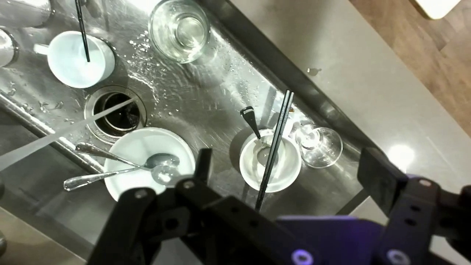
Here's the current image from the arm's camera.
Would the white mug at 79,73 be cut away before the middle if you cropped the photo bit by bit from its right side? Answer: no
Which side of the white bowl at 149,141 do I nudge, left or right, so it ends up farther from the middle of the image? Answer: right
